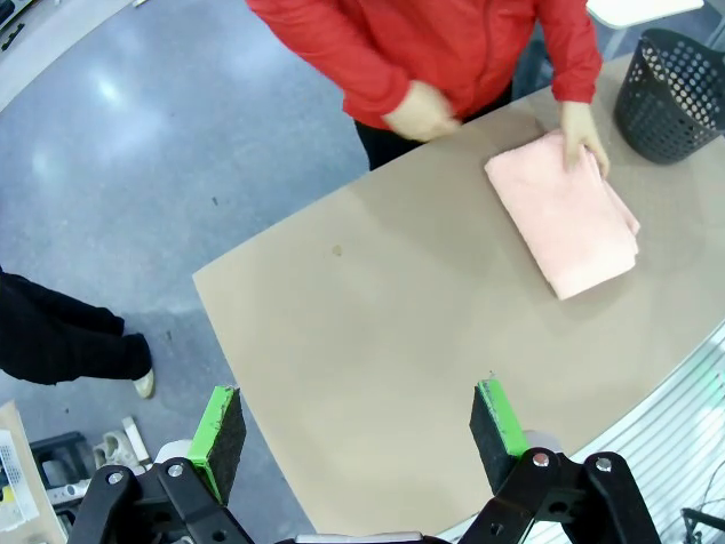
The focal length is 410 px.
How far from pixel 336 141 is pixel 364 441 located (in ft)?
4.62

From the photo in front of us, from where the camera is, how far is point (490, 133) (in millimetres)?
736

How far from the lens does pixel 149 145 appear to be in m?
1.87

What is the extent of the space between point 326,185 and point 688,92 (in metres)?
1.36

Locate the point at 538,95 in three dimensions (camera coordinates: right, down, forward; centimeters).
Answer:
(36.2, -36.6, 75.2)

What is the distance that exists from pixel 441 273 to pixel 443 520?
411 millimetres

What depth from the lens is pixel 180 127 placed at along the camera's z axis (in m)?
1.87

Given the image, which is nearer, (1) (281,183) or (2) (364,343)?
(2) (364,343)

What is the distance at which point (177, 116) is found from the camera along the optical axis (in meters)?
1.89

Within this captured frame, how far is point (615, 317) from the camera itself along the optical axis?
2.062ft

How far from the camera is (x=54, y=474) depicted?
143.8 centimetres

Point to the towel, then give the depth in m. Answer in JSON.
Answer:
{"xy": [568, 218], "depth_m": 0.620}

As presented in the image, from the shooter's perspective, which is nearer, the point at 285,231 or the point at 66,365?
the point at 285,231

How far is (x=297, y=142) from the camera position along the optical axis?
5.797 feet

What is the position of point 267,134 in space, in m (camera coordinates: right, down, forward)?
(-0.436, -0.631, 1.797)

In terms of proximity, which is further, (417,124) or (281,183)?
(281,183)

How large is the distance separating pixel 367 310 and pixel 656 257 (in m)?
0.55

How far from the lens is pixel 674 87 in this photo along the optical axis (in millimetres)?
662
